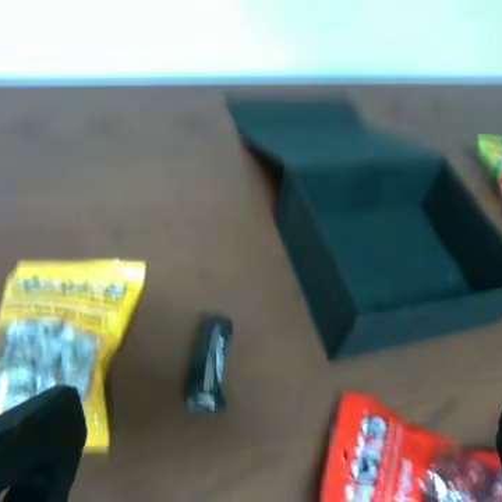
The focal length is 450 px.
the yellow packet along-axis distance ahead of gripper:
0.25 m
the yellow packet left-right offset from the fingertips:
0.18 m left
